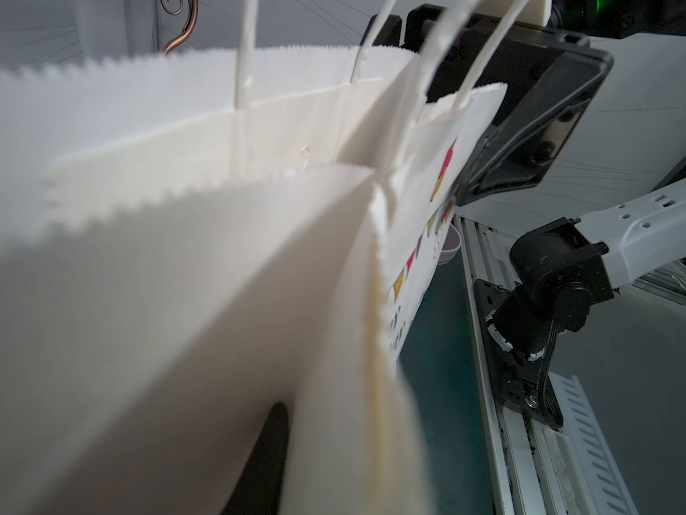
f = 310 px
1. What depth would a depth sensor at the camera report for pixel column 580, row 69? Report lengths in centimetres. Roughly is fine. Leave out the unit.
16
2. What depth would a depth sensor at the camera report for pixel column 95, row 35? Report lengths in centimetres. Roughly is fine. Leave out the unit.
27
3. What depth would a depth sensor at the camera report for pixel column 623, row 100? Report lengths in centimetres. Roughly is fine. Leave out the unit.
53
4. What depth would a depth sensor at the camera report for pixel column 436, row 335? Report lengths in centimetres. Roughly is fine. Leave out the unit.
40
5. What depth would a depth sensor at the camera report for pixel column 479, row 325? Report lengths in centimetres. Roughly is fine. Leave out the unit.
44
